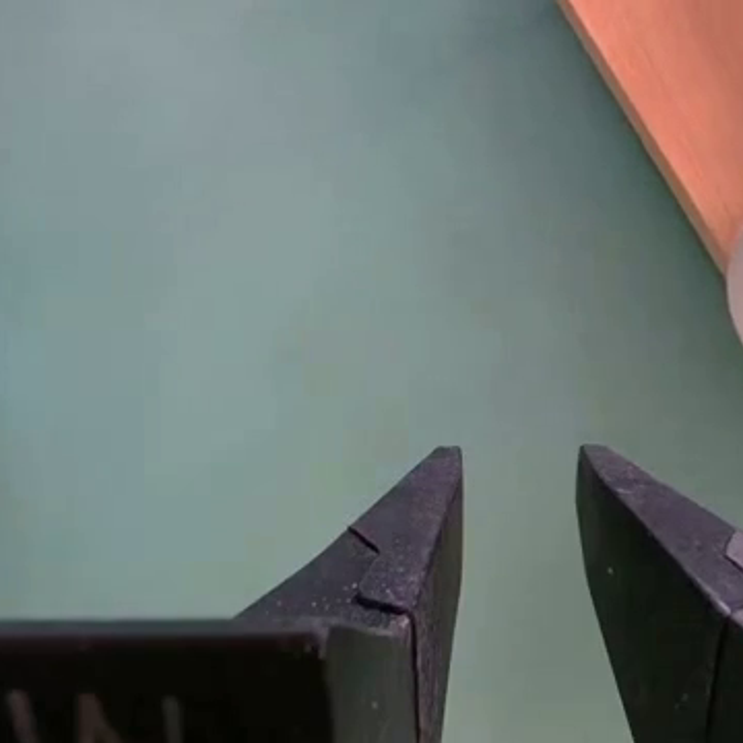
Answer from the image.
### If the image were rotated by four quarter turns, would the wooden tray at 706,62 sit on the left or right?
right

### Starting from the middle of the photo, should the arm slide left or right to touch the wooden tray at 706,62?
right

